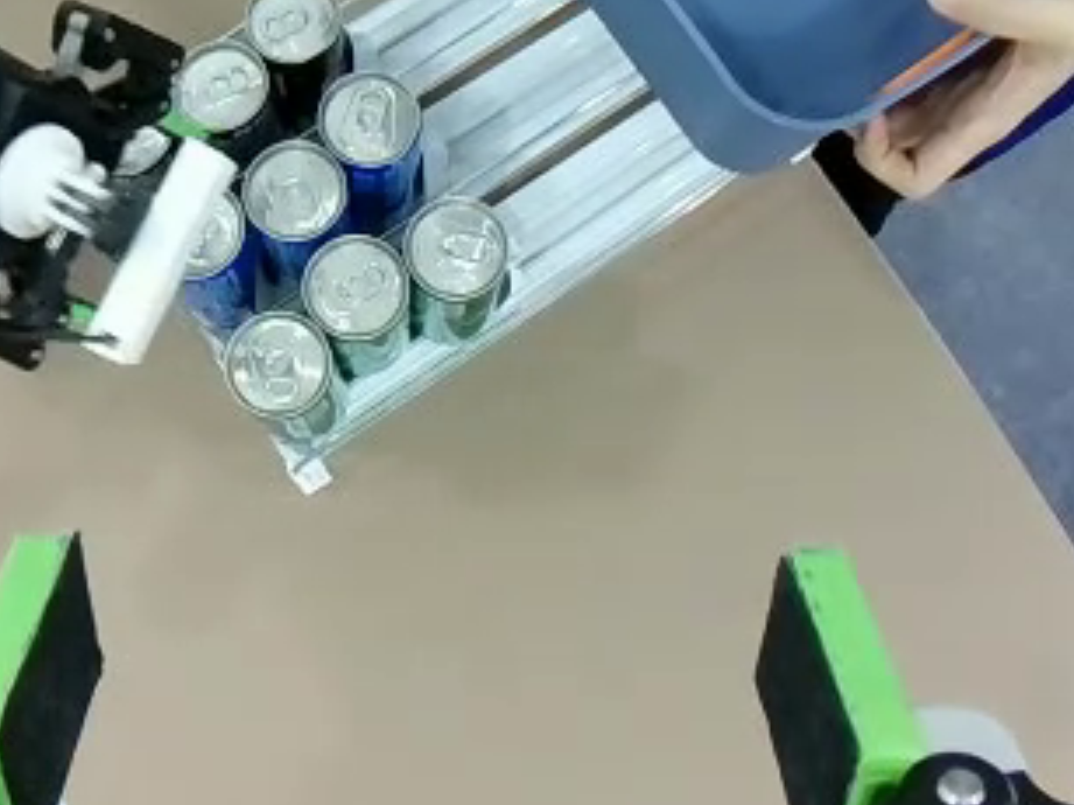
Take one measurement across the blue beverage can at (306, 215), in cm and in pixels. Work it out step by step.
Actual span ≈ 4.8 cm
Endpoints: (246, 215), (344, 215)
Span in the image = 344 − 246 = 98 px
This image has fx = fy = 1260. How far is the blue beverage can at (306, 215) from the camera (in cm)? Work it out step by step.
Distance from the camera = focal length × actual span / span in the image = 1260 × 4.8 / 98 = 61.7 cm
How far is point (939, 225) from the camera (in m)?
1.684
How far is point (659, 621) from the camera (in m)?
0.696
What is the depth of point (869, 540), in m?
0.706
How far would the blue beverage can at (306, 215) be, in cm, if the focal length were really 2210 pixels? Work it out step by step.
Distance from the camera = focal length × actual span / span in the image = 2210 × 4.8 / 98 = 108.2 cm
